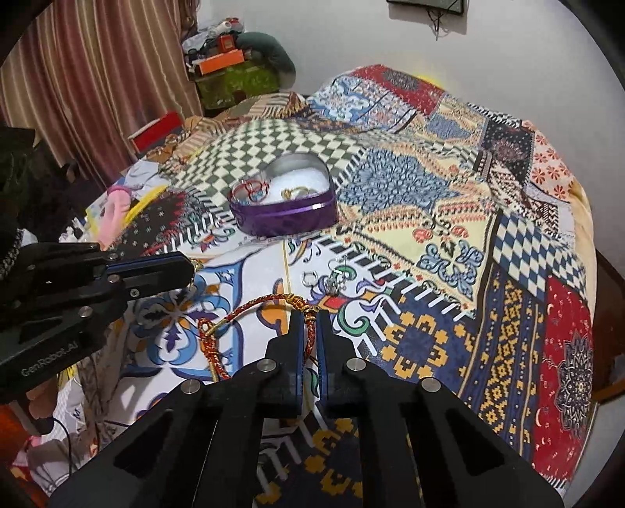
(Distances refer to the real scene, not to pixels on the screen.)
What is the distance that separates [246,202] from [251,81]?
154.5cm

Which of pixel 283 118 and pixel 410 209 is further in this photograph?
pixel 283 118

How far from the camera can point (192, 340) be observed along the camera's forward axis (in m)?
0.124

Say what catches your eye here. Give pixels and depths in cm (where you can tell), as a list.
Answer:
- heart-shaped tin [285,212]: 18.9 cm
- bedspread [429,242]: 16.5 cm
- red-and-gold cord bracelet [250,308]

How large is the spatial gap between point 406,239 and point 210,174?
0.769ft

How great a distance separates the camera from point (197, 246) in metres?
0.207

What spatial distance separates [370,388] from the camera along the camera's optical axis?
0.065 metres

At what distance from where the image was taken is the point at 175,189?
0.295m

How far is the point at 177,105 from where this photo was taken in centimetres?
134.1

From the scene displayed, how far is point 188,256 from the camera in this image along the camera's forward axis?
0.195 meters

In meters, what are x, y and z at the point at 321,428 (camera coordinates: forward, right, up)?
(0.092, 0.008, -0.079)

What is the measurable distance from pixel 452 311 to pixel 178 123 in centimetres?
133.7

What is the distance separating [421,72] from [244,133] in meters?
1.228

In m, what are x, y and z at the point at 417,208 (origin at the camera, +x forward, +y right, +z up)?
(0.187, 0.097, 0.043)

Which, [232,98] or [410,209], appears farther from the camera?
[232,98]

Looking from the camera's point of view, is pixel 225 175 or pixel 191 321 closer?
pixel 191 321

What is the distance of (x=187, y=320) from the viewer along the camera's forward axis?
13.3 cm

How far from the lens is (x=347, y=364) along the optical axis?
7.8cm
